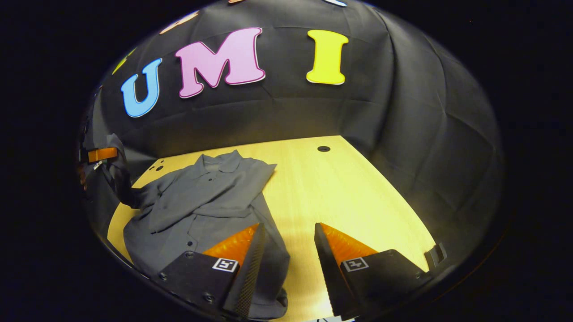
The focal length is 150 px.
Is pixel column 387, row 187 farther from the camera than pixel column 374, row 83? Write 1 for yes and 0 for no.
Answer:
0
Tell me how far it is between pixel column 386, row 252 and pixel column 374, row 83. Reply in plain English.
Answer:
The actual distance between pixel column 386, row 252 and pixel column 374, row 83 is close to 29.1 in.
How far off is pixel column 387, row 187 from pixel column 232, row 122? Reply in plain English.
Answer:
Going straight from pixel column 232, row 122 to pixel column 387, row 187 covers 25.8 in.
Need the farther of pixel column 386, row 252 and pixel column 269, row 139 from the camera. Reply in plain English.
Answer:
For pixel column 386, row 252 versus pixel column 269, row 139, the deeper object is pixel column 269, row 139.
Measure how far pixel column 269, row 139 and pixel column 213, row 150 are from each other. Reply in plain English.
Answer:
Pixel column 213, row 150 lies at a distance from pixel column 269, row 139 of about 11.6 in.
